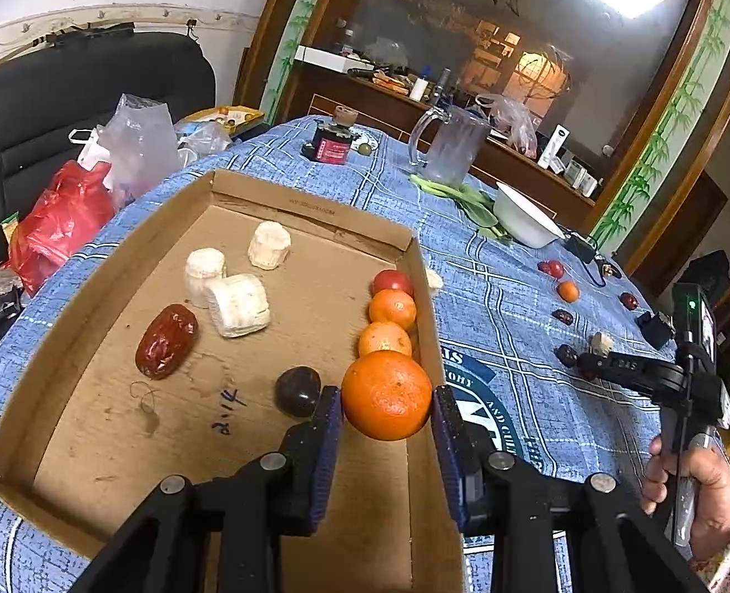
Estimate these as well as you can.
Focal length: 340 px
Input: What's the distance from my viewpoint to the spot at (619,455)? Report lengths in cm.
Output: 23.7 cm
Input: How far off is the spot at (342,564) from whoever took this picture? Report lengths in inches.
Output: 4.8 in
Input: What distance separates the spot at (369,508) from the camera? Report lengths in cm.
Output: 15.0 cm
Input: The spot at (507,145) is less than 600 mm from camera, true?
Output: No
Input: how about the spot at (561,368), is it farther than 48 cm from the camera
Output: No
